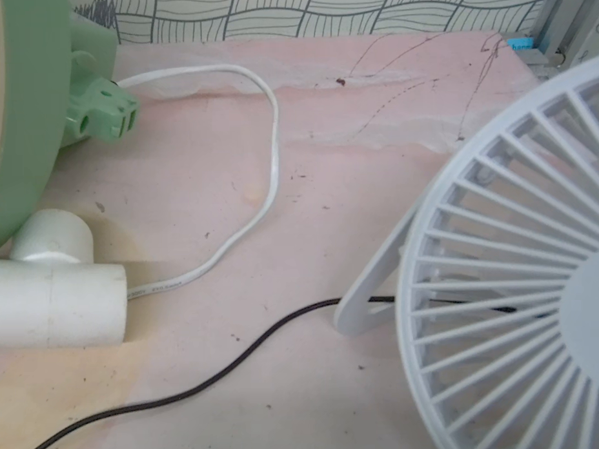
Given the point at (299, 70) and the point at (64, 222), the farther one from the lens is the point at (299, 70).
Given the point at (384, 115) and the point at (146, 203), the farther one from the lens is the point at (384, 115).
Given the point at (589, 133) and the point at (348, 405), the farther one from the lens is the point at (348, 405).
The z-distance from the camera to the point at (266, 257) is 24.2 centimetres.
